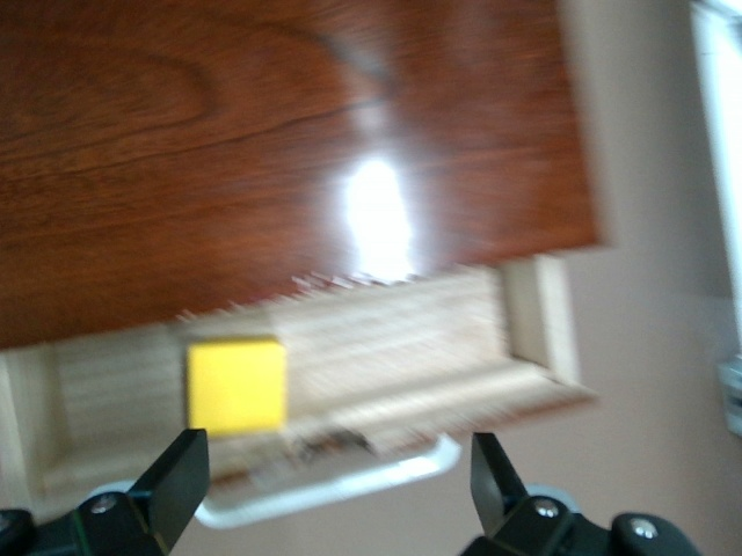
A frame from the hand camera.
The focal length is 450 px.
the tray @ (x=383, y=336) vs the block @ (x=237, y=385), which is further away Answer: tray
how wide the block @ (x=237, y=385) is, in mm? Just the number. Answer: 56
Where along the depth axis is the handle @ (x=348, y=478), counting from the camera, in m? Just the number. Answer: 0.281
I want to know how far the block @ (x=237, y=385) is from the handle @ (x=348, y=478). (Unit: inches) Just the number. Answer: 3.6
